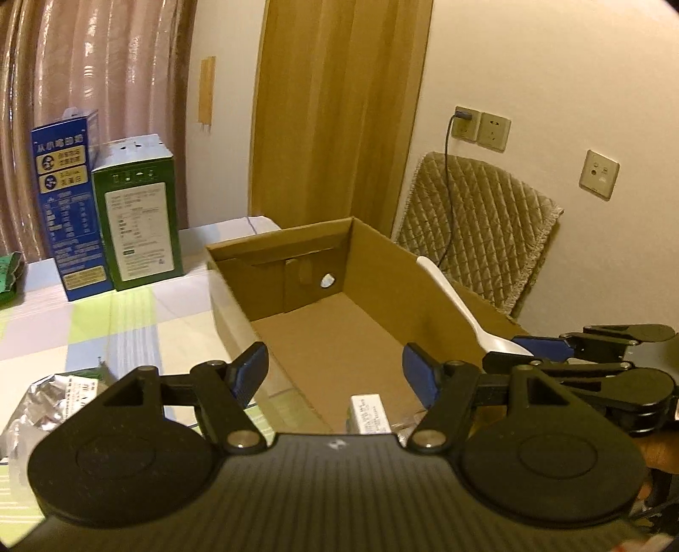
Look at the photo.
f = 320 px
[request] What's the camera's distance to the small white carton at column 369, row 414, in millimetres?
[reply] 241 mm.
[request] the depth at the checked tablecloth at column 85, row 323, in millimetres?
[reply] Estimated at 349 mm.
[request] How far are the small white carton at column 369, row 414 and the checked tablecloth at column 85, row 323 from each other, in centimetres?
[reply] Estimated: 41.2 cm.
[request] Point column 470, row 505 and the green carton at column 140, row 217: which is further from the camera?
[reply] That's the green carton at column 140, row 217.
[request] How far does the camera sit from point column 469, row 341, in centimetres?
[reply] The depth is 32.3 cm.
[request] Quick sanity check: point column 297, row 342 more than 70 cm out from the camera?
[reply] No.
